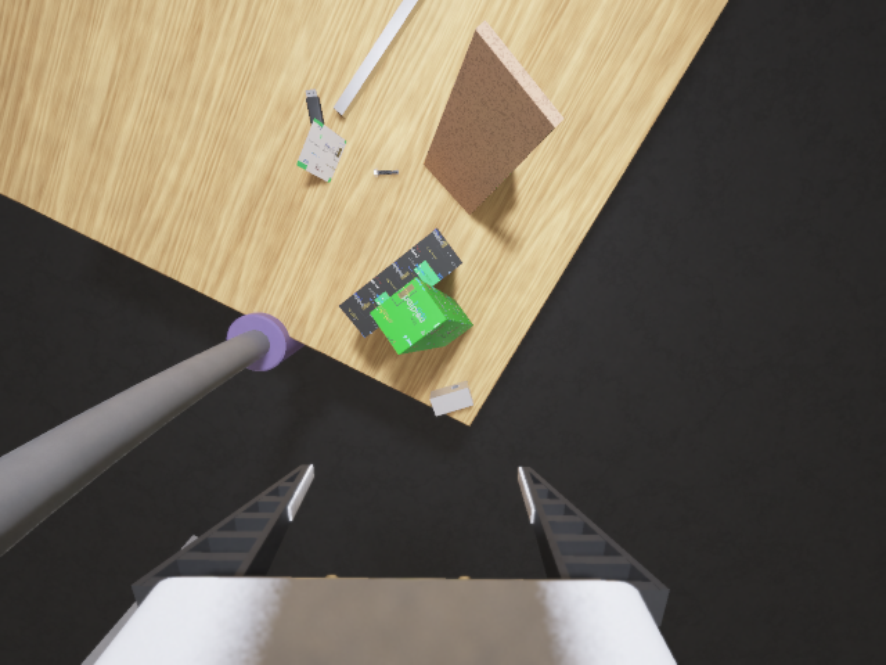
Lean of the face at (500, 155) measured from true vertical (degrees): 19
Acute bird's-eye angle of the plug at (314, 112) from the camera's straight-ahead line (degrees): 10
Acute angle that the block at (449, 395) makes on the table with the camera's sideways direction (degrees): 18
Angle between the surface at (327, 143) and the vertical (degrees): 27
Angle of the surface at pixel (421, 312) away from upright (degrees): 73
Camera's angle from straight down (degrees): 14
